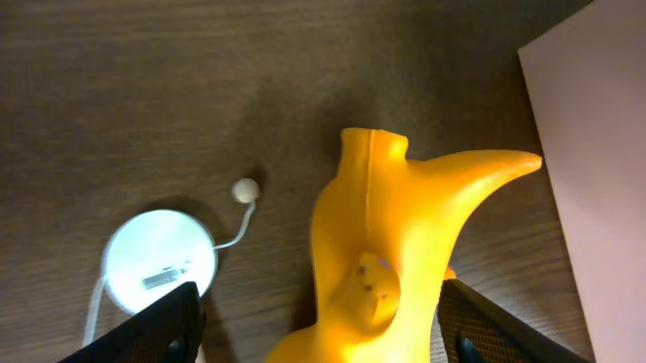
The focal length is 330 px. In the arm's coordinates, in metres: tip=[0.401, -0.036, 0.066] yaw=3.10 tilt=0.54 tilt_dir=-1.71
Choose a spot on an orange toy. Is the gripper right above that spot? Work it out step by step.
Orange toy: at (396, 205)
Going straight down, the gripper lands at: (317, 285)
Offset right in the image ≈ 0.027 m
Offset up in the image ≈ 0.027 m
Image right, in the arm's axes = (cos(yaw), sin(yaw)) = (cos(3.10), sin(3.10)) = (-0.999, 0.042)
Image up, in the arm's axes = (-sin(yaw), cos(yaw)) = (-0.042, -0.999)
Move = offset right × image right + offset up × image up = 0.027 × (-0.999, 0.042) + 0.027 × (-0.042, -0.999) = (-0.028, -0.026) m
New position = tip + move = (0.401, -0.036) + (-0.028, -0.026) = (0.373, -0.062) m
Distance to move = √((-0.028)² + (-0.026)²) = 0.038 m
Lined up (within 0.02 m)? 0.038 ≥ 0.02, so no
